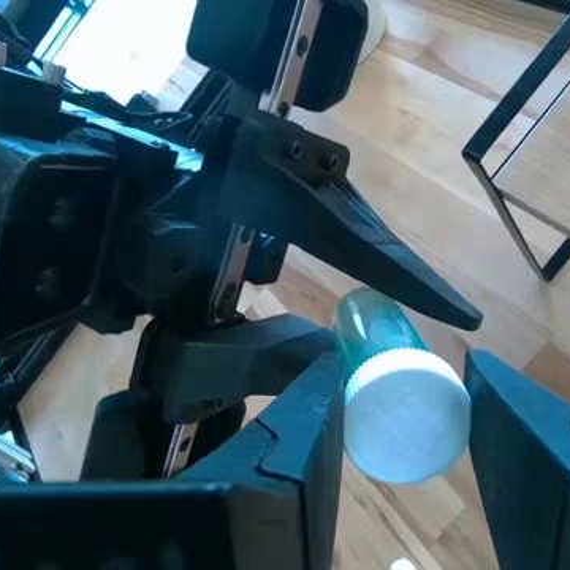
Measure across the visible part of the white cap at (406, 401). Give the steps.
Real size ~ 2.6 cm
Opposite edges: (406, 349), (406, 482)
Size in pixels = 482 - 349 = 133 px
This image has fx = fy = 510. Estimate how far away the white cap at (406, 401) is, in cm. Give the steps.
Depth = focal length * real size / size in pixels = 510 * 2.6 / 133 = 10.0 cm
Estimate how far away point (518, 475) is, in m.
0.078
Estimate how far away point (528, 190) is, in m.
0.251
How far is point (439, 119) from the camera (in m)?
0.483
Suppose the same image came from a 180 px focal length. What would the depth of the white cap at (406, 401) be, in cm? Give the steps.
Depth = focal length * real size / size in pixels = 180 * 2.6 / 133 = 3.5 cm
